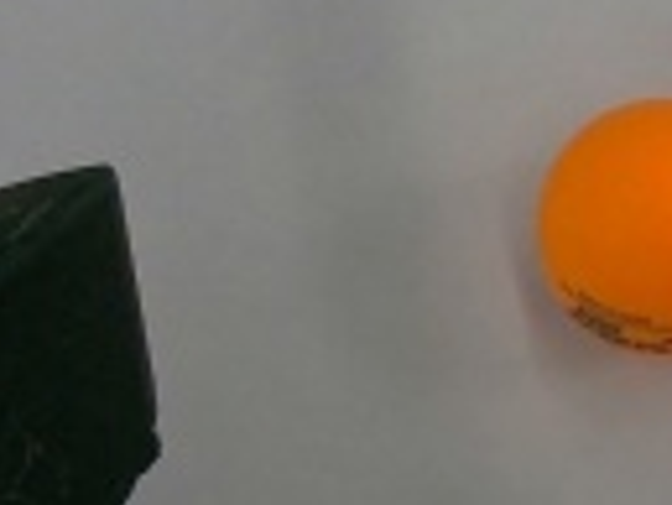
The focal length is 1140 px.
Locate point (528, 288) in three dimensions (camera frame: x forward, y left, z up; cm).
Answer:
(19.5, -3.3, -0.6)

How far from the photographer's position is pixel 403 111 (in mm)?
210

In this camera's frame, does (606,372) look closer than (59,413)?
No

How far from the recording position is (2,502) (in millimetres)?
77

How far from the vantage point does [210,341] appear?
0.21 m

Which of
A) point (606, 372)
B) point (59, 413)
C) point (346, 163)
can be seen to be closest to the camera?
point (59, 413)

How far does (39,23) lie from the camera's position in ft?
0.77

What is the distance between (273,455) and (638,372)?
0.06 meters

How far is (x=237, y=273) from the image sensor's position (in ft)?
0.69

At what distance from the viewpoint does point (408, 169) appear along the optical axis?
8.13 inches

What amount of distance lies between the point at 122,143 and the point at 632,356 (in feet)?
0.33

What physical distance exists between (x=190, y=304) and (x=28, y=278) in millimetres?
130

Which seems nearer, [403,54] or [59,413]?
[59,413]

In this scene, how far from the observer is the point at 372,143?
21.0cm

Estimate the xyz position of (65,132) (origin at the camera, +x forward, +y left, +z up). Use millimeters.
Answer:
(226, 48, 22)

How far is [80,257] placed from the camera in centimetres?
8.6

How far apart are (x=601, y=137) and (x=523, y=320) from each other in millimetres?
41

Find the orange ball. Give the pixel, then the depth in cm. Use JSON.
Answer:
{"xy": [669, 226], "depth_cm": 15.5}
